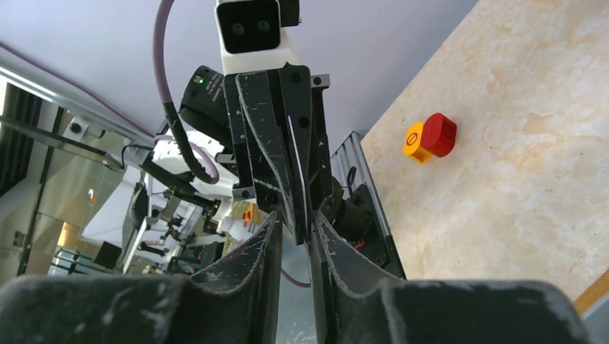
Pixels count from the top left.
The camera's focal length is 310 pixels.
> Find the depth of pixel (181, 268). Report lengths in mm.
2879 mm
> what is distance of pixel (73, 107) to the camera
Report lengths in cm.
69.3 cm
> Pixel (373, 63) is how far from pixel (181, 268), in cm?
278.4 cm
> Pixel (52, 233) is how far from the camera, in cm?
346.0 cm
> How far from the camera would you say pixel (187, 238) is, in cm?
288.1 cm
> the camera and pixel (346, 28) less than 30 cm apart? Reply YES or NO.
NO
